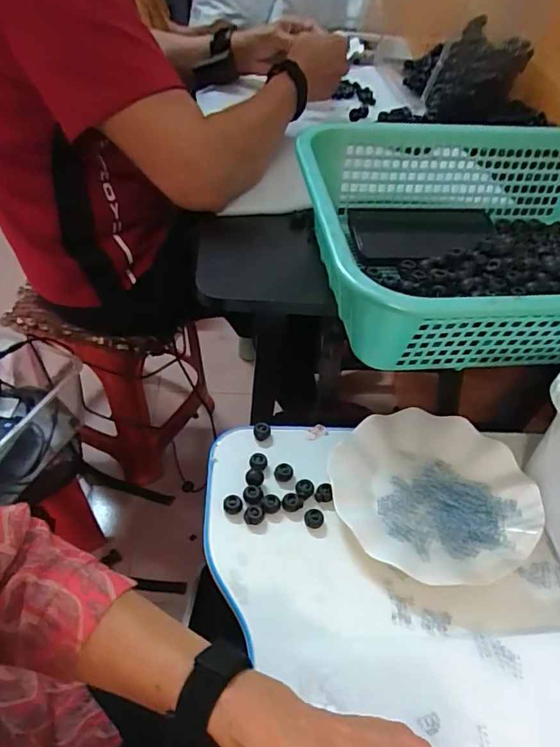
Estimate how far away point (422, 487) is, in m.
0.440
